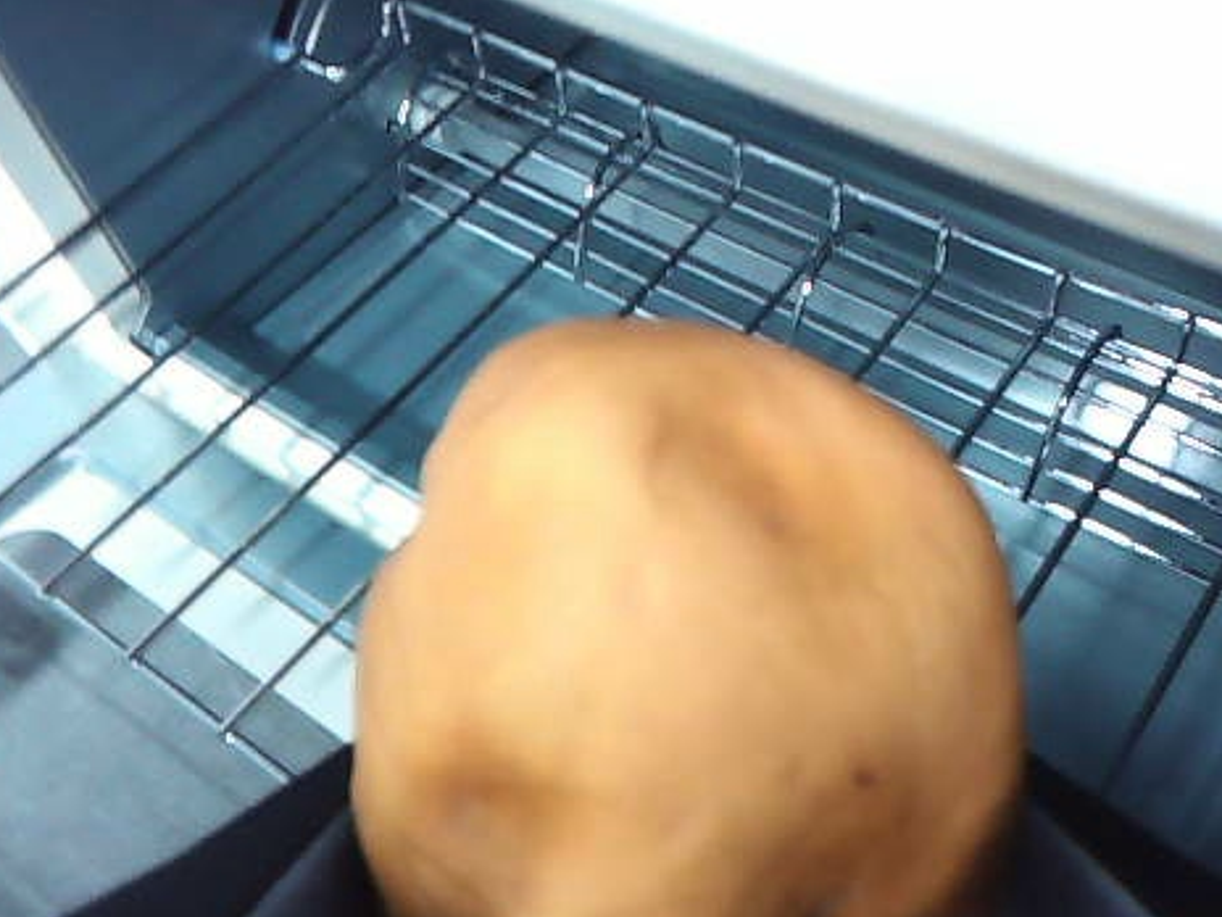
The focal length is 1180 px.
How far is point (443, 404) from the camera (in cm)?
27.3
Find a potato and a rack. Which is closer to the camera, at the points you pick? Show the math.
Potato: pixel (680, 736), depth ≈ 8.2 cm
Rack: pixel (709, 230), depth ≈ 30.6 cm
Comparison: 8.2 < 30.6
Closer to the camera: potato
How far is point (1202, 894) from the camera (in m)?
0.093
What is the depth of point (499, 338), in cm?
28.9
